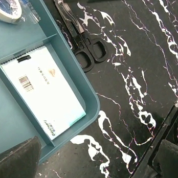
Width of the paper pack at (45, 89) greater than 0.028 m? yes
Check the length of the paper pack at (45, 89). Measure in m. 0.098 m
The tape roll at (2, 5) is how far from the camera (m)? 0.202 m
